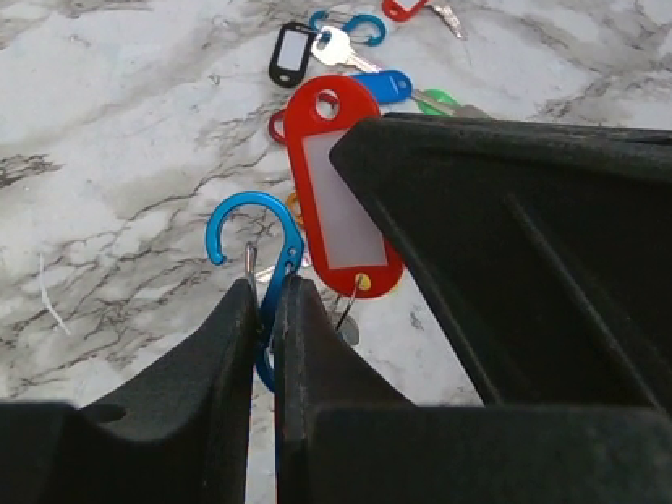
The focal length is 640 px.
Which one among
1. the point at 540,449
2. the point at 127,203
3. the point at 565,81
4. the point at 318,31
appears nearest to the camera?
the point at 540,449

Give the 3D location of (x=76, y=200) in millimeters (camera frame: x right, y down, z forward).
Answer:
(-130, -26, 310)

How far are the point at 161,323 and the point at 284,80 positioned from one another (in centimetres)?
16.4

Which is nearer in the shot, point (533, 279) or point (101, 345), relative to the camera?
point (533, 279)

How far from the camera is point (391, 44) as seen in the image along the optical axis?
41.3 cm

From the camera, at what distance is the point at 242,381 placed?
8.6 cm

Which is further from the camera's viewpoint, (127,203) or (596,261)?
(127,203)

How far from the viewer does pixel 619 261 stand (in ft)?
0.342

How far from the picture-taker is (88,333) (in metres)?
0.287

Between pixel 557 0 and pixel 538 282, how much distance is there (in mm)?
439

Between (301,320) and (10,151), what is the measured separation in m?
0.260

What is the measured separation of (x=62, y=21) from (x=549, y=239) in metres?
0.334

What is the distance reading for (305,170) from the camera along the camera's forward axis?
0.140m

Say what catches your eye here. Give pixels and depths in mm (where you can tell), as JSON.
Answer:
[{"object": "blue carabiner keyring", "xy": [250, 222]}, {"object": "red tag", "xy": [336, 198], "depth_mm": 140}]

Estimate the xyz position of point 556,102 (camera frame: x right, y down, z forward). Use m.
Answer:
(0.150, -0.102, 0.436)

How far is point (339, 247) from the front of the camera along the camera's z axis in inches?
5.65

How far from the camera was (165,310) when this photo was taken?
30.2 cm

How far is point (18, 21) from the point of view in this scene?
1.114 feet
